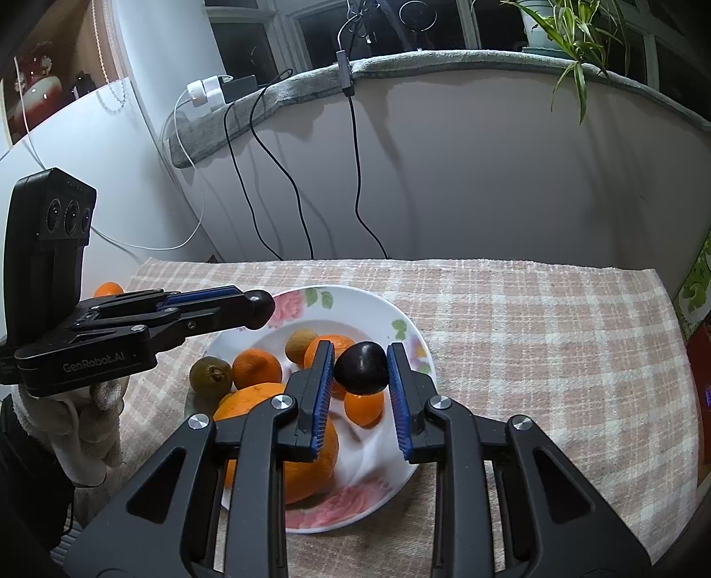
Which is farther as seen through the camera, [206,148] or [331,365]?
[206,148]

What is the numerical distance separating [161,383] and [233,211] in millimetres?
406

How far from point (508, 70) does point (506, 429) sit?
371mm

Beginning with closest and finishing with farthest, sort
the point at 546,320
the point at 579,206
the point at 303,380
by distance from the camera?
the point at 303,380 → the point at 546,320 → the point at 579,206

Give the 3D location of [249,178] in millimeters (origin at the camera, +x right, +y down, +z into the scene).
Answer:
(-202, -191, 457)

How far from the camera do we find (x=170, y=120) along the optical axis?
0.437m

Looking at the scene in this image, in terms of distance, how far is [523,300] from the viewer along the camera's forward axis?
200 mm

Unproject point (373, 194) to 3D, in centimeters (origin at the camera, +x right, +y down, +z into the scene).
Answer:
(2.4, -13.8, 42.4)

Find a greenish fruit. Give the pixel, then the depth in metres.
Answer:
(211, 375), 0.157 metres

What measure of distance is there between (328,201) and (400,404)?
420mm

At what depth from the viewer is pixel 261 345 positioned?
209mm

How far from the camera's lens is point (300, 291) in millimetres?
221

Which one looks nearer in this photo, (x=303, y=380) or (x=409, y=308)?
(x=303, y=380)

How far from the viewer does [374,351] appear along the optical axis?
0.117 metres

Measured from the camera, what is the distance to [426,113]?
1.001 feet

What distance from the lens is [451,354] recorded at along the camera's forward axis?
18.6 cm

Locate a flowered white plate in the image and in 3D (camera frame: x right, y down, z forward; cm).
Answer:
[356, 296], at (-0.1, 1.2, 20.5)

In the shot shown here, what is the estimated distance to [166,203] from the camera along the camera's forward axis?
0.489 metres

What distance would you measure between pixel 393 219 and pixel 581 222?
1.077ft
